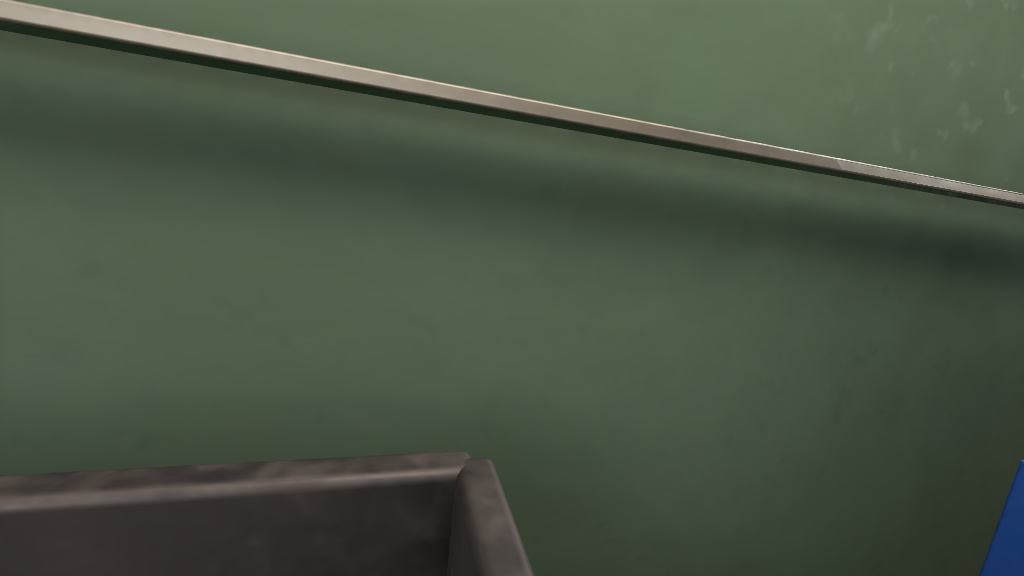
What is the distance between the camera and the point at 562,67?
562mm

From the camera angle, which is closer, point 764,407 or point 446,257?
point 446,257

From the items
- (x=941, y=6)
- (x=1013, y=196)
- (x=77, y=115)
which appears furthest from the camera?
(x=1013, y=196)

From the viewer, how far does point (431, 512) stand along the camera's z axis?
27.9cm

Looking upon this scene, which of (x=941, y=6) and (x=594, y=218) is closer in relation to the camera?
(x=594, y=218)

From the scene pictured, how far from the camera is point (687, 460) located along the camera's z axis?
76.3 cm

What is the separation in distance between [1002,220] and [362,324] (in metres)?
1.265

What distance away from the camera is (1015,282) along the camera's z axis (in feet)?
2.980

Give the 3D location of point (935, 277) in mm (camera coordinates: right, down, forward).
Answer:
(856, -21, 838)

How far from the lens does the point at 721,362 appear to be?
73.7cm

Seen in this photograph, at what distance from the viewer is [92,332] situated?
48.2 centimetres

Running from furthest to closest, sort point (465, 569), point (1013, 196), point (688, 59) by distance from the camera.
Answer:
point (1013, 196) → point (688, 59) → point (465, 569)

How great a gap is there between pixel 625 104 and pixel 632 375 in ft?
1.387

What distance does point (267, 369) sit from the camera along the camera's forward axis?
54.1 centimetres

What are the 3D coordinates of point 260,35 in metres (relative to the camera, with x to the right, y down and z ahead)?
(-0.283, -0.285, 0.467)

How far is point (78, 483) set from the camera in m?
0.231

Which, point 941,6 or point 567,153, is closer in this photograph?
point 567,153

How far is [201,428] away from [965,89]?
1.363 meters

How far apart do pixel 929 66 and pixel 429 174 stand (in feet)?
2.922

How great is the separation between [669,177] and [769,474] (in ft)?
2.084

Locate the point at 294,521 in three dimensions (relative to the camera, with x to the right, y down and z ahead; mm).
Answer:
(-134, 144, 256)

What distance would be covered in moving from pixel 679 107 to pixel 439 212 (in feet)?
1.280

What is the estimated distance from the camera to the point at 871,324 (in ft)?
2.681
